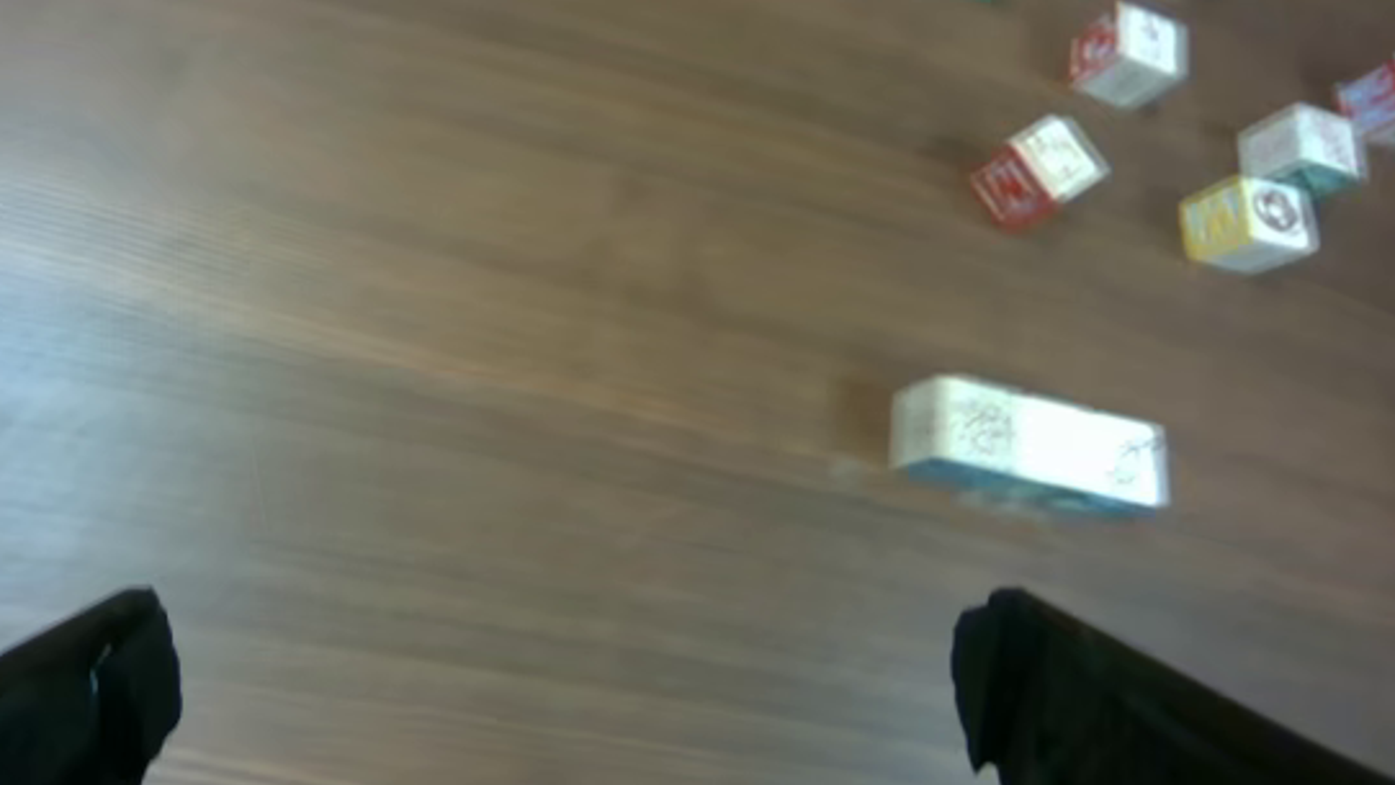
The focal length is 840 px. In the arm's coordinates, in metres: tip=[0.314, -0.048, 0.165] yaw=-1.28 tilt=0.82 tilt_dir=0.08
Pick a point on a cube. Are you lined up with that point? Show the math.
Cube: pixel (1244, 220)
Going straight down, the gripper lands at: (446, 636)
Gap right in the image ≈ 0.328 m
Gap up in the image ≈ 0.171 m
Image right, in the arm's axes = (cos(yaw), sin(yaw)) = (cos(-1.28), sin(-1.28)) = (0.287, -0.958)
Image up, in the arm's axes = (-sin(yaw), cos(yaw)) = (0.958, 0.287)
Move = gap right * image right + gap up * image up = 0.328 * (0.287, -0.958) + 0.171 * (0.958, 0.287) = (0.258, -0.265) m
New position = tip + move = (0.314, -0.048) + (0.258, -0.265) = (0.572, -0.313) m
Distance to move = sqrt(0.258^2 + (-0.265)^2) = 0.370 m
Lined up (within 0.02 m)? 0.370 >= 0.02, so no
